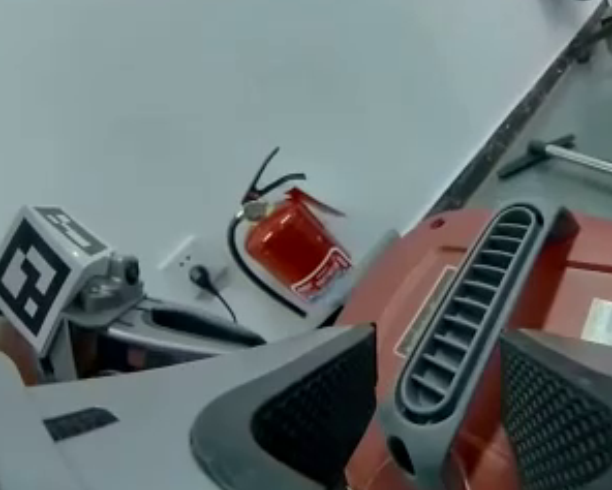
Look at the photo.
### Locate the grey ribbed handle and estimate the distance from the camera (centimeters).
(x=472, y=263), 12.1 centimeters

